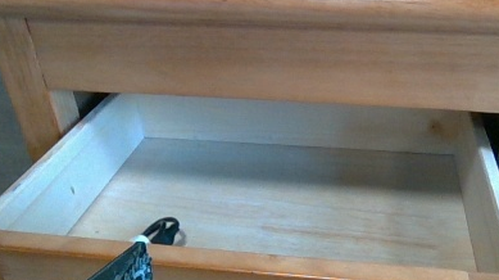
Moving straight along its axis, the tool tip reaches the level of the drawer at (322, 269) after 10.5 centimeters.
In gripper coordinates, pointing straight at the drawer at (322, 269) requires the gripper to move down.
